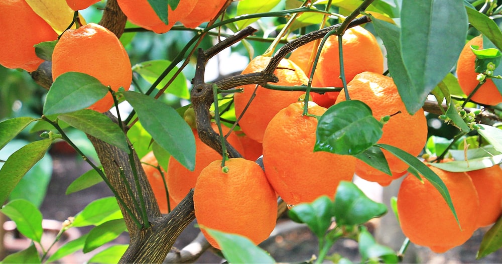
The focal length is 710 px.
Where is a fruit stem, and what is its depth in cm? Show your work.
Location: (219, 125)
Edge pixels: (213, 84), (224, 166)
Apparent span = √((224 - 213)² + (166 - 84)²) = 83 px
Physical span ≈ 6.3 cm
Depth = focal length × physical span / apparent span = 710 × 6.3 / 83 = 53.9 cm
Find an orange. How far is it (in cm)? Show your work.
Location: (393, 129)
Edge pixels: (372, 73), (401, 174)
Apparent span = √((401 - 372)² + (174 - 73)²) = 105 px
Physical span ≈ 8.1 cm
Depth = focal length × physical span / apparent span = 710 × 8.1 / 105 = 54.8 cm
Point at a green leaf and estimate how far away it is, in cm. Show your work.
Location: (422, 172)
Edge pixels: (377, 144), (459, 223)
Apparent span = √((459 - 377)² + (223 - 144)²) = 114 px
Physical span ≈ 7.9 cm
Depth = focal length × physical span / apparent span = 710 × 7.9 / 114 = 49.2 cm
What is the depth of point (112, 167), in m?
0.652
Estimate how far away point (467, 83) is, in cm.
68.2
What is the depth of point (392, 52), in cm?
50.9
